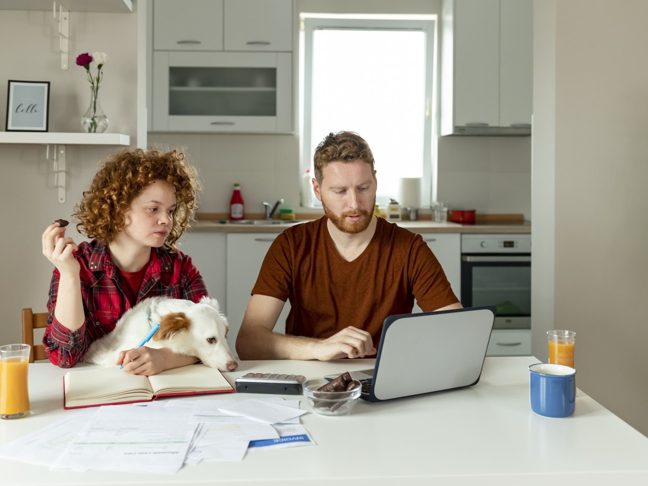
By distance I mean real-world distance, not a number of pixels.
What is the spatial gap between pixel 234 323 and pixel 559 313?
191 cm

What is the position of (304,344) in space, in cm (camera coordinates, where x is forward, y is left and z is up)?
(148, 5, -26)

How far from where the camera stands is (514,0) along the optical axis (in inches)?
143

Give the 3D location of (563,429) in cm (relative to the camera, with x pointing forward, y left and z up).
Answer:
(102, -42, -32)

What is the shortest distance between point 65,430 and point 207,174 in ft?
10.2

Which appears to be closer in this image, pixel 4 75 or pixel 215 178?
pixel 4 75

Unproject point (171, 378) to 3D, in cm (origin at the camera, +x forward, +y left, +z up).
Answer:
(121, 32, -28)

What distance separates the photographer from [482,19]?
12.0ft

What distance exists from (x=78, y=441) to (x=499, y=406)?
30.1 inches

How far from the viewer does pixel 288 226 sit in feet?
11.6

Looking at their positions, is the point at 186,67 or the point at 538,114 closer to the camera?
the point at 538,114

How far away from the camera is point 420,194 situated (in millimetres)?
4147

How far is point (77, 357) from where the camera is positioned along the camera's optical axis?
1.41 meters

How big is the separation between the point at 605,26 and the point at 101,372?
6.79 feet

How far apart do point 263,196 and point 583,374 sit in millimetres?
2425

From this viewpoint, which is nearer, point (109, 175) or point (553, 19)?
point (109, 175)

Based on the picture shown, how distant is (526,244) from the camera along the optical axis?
3476 mm

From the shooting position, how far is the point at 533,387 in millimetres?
1094

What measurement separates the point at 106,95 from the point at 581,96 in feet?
5.87

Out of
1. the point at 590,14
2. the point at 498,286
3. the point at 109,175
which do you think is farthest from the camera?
the point at 498,286

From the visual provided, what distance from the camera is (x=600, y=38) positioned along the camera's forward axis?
2162 millimetres

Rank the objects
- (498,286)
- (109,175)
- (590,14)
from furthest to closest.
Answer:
(498,286)
(590,14)
(109,175)

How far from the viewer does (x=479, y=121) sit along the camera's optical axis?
370 cm
